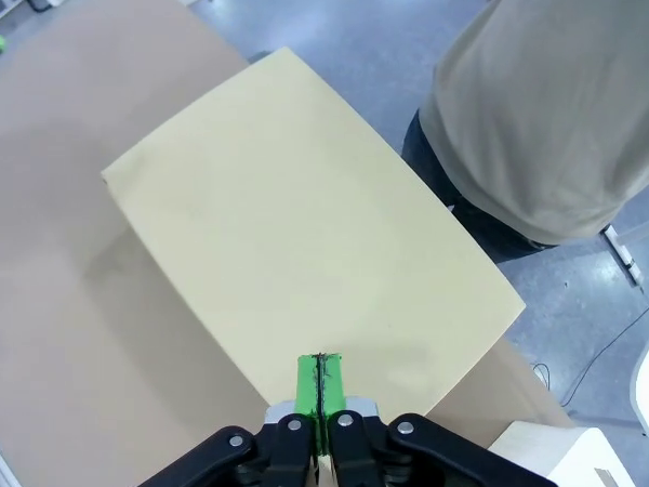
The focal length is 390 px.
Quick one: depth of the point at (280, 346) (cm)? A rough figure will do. The depth is 28 cm.
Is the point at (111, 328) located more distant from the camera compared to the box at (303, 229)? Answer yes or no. yes
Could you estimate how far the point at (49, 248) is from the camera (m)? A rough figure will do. Looks like 0.46 m.
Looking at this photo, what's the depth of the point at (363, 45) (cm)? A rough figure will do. It's 147 cm away.
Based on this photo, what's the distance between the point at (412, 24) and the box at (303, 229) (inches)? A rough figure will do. Looks like 61 in.
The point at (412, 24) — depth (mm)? Looks like 1481 mm.
